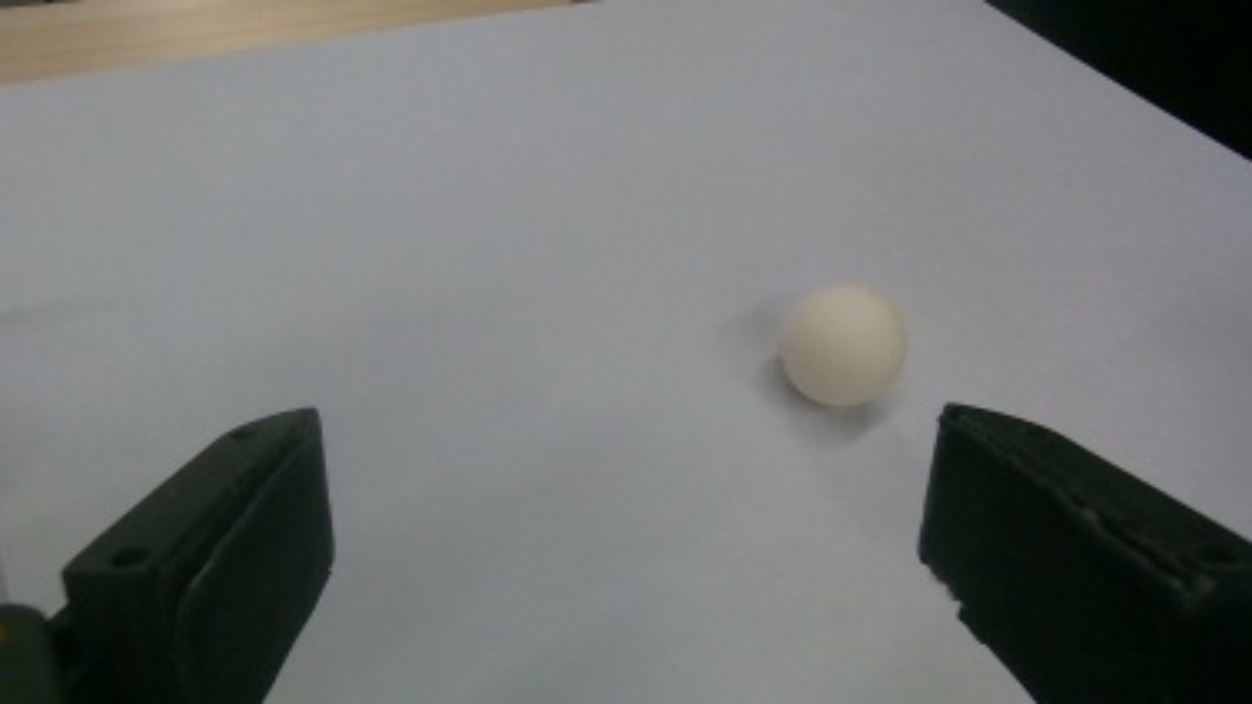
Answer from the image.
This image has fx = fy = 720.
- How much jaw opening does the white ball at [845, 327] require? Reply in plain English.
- The white ball at [845, 327] is approximately 1.4 in in width.
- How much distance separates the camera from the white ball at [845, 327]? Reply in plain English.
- From where the picture was taken, the white ball at [845, 327] is about 8.5 in away.
